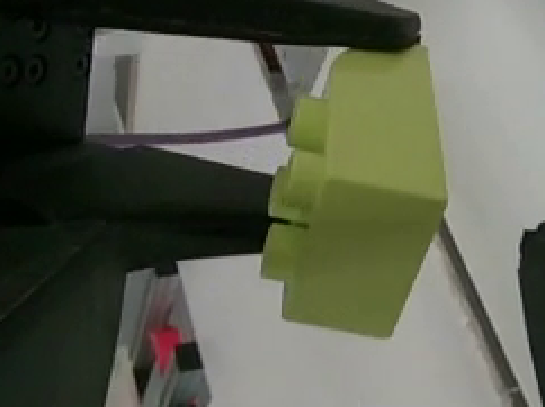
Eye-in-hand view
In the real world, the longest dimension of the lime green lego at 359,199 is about 5.0 centimetres.
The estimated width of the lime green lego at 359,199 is 2.6 centimetres.
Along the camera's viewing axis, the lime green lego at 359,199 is 13.4 centimetres out.
